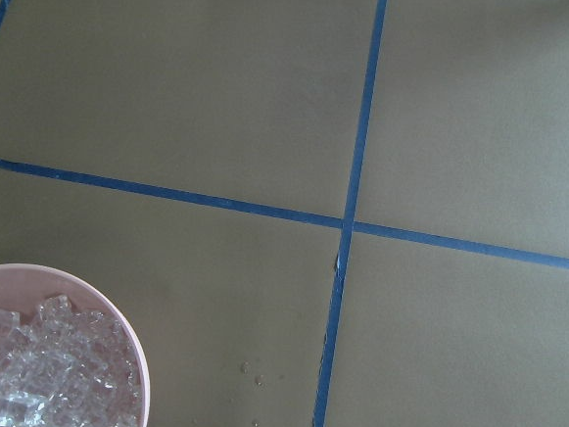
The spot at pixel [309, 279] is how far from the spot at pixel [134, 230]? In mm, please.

~175 mm

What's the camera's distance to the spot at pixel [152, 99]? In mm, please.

~470 mm

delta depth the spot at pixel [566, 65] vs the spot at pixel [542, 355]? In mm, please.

~71 mm

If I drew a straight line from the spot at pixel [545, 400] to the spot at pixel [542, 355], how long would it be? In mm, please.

~40 mm

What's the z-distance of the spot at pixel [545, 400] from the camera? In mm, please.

~410 mm

